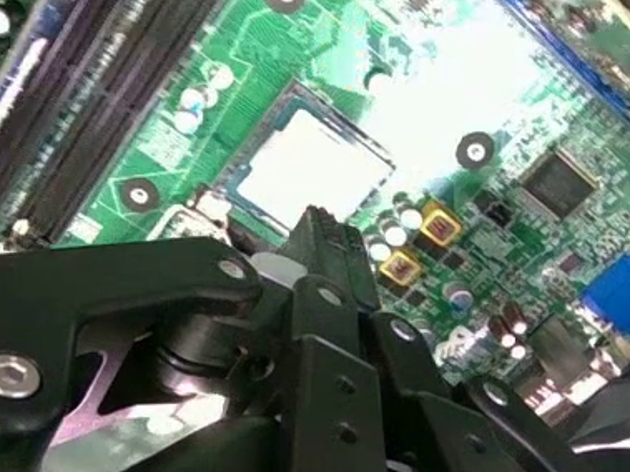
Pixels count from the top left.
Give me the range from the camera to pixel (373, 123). 20.4 cm.
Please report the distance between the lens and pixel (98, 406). 10.1 cm.
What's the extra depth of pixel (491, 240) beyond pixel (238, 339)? 11.6 cm.
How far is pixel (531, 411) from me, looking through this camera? 12.2 cm.
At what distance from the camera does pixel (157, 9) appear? 18.3 cm.
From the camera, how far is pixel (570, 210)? 21.8 cm.
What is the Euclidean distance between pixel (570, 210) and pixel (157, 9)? 14.1 cm.
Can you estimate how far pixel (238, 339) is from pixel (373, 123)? 11.2 cm.
